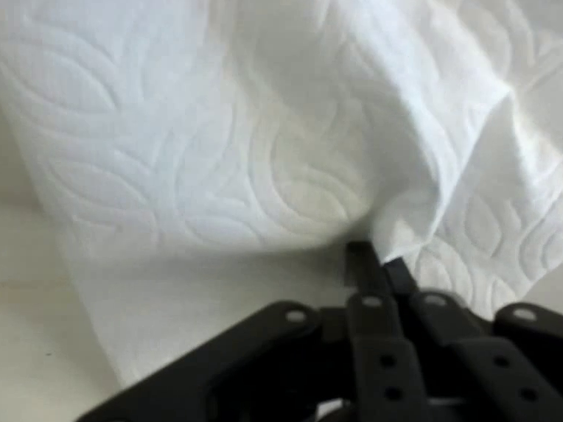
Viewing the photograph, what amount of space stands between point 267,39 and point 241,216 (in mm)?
52

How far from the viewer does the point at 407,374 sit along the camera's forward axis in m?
0.09

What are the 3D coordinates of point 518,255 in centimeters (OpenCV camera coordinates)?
(7.1, 1.4, 16.4)

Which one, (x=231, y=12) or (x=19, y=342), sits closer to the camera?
(x=231, y=12)

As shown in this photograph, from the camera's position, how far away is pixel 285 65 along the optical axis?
0.14 m

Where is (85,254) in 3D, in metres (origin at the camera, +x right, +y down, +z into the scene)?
(-0.063, 0.014, 0.173)

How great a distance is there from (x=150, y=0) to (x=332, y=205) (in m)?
0.07

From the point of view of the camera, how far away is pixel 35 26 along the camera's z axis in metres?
0.14

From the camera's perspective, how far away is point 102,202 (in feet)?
0.53

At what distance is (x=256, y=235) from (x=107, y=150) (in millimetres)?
50

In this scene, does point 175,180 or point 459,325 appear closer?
point 459,325

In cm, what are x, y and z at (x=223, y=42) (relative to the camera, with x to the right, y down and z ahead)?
(-1.5, -4.4, 14.1)

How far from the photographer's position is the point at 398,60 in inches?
5.48

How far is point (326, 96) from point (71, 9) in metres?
0.07

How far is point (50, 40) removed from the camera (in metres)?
0.14

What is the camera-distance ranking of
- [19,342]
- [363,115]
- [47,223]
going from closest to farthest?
[363,115], [47,223], [19,342]

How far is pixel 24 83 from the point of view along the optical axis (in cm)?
14.5

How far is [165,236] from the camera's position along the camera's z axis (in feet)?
0.55

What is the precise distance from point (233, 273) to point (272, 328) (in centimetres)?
6.1

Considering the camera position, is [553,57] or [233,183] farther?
[233,183]

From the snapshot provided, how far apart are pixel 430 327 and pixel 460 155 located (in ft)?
0.18

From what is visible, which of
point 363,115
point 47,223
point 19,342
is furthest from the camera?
point 19,342

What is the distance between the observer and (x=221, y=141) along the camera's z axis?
154 mm
